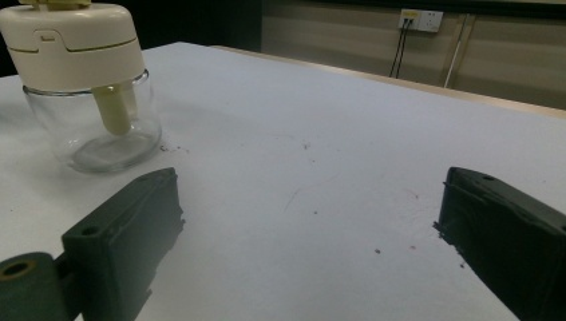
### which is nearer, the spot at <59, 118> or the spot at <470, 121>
The spot at <59, 118>

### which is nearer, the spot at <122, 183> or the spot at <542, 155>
The spot at <122, 183>

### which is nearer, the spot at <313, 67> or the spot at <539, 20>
The spot at <313, 67>

